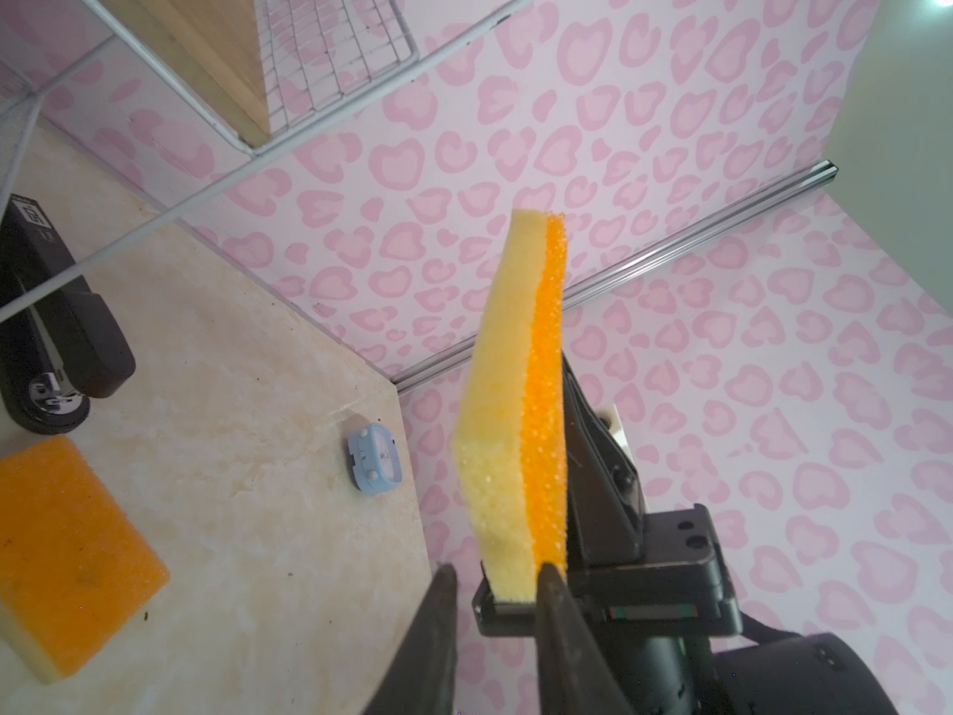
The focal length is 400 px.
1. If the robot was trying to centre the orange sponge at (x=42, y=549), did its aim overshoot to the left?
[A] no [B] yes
A
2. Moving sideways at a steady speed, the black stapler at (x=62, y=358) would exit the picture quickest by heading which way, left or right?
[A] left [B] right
A
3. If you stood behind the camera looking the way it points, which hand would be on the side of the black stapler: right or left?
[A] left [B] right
A
